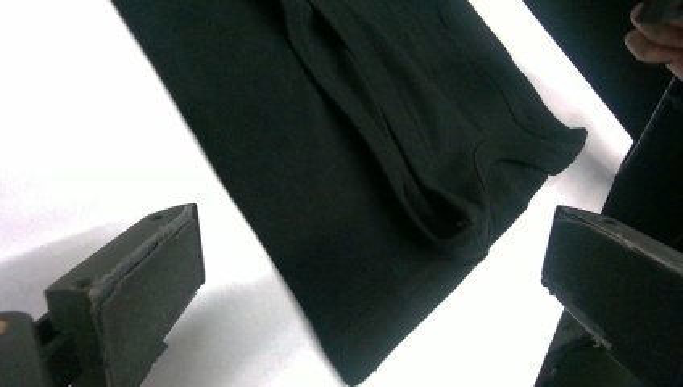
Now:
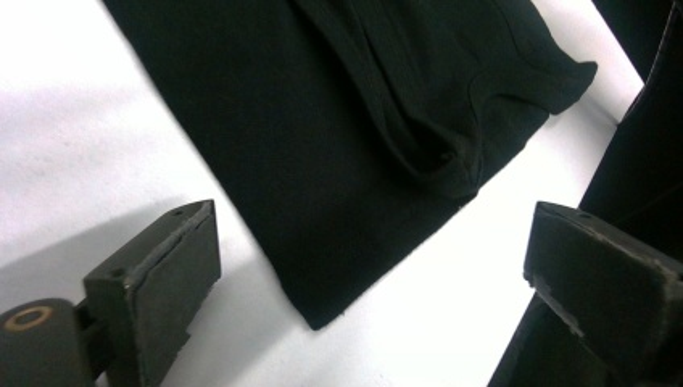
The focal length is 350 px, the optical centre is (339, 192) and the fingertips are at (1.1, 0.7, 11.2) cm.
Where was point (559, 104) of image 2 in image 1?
[556, 166]
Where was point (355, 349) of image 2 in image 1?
out of view
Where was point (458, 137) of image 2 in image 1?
[469, 205]
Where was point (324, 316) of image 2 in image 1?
[358, 373]
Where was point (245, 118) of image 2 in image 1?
[285, 191]
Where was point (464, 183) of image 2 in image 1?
[477, 246]
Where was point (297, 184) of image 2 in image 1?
[329, 248]
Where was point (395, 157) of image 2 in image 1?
[414, 223]
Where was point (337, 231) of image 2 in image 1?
[366, 291]
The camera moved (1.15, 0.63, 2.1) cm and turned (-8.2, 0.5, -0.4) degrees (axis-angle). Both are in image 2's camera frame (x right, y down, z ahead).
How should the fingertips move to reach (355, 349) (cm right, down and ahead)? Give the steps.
Same point in image 1: out of view, so can't triangulate
Estimated depth ≈ 12.6 cm
Right of the camera = (x − centre x) × depth ÷ focal length = (355 − 339) × 12.6 ÷ 350 = 0.6 cm
Down from the camera = (y − centre y) × depth ÷ focal length = (349 − 192) × 12.6 ÷ 350 = 5.7 cm
Offset = (right, down, depth) − fingertips = (0.6, 5.7, 12.6) − (1.1, 0.7, 11.2) = (-0.5, 5.0, 1.4) cm
Between the fingers? no
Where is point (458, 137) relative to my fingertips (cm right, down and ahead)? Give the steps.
Same point in image 1: (469, 205)
Lens distortion: small
Without the rotation = (469, 205) rotated by (8.2, -0.5, 0.4) degrees = (466, 156)
Parallax in y = 156 − 137 = 19 px
Pixels from centre = 156 − 192 = -36 px
Depth = (focal length × move down − pixels from centre × move ahead) ÷ parallax = (350 × 0.63 − (-36) × 2.1) ÷ 19 = (220.5 − (-75.6)) ÷ 19 = 296.1 ÷ 19 = 15.6 cm
Right of the camera = (x − centre x) × depth ÷ focal length = (458 − 339) × 15.6 ÷ 350 = 5.3 cm
Down from the camera = (y − centre y) × depth ÷ focal length = (137 − 192) × 15.6 ÷ 350 = -2.5 cm
Offset = (right, down, depth) − fingertips = (5.3, -2.5, 15.6) − (1.1, 0.7, 11.2) = (4.2, -3.2, 4.4) cm
Between the fingers? no
